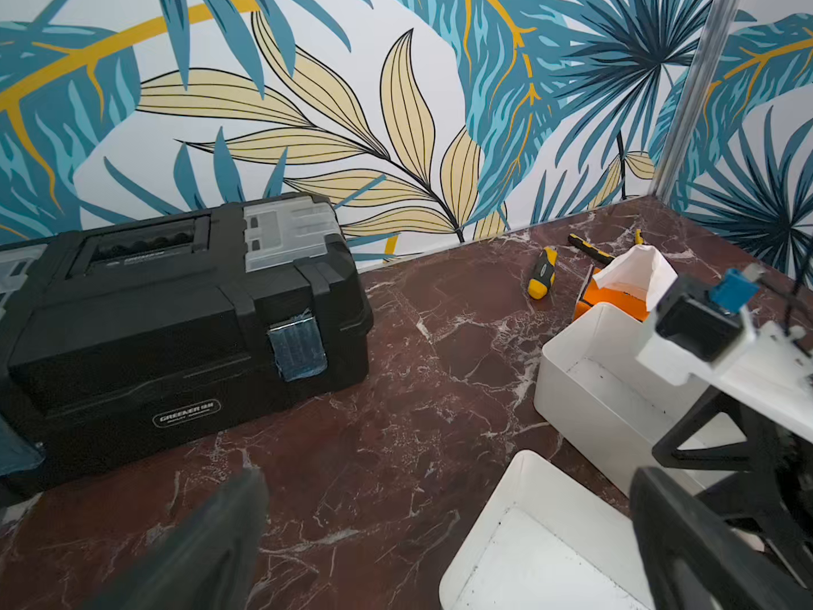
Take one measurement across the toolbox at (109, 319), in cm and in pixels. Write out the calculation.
Real size ≈ 23.7 cm
Opposite edges: (79, 231), (156, 452)
Apparent size = sqrt((156 - 79)^2 + (452 - 231)^2) = 234 px
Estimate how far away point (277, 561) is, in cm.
35.1
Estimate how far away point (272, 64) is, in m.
0.492
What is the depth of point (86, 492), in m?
0.392
